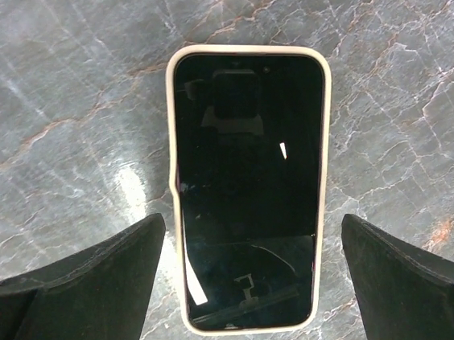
Operator: find the forward offset of the phone from the fingertips along the tool axis
In cm, please. Format: JSON
Robot: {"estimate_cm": 1.8}
Operator: I need to line up with the phone. How far sideways, in cm? Format: JSON Positive means right.
Robot: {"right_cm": -0.2}
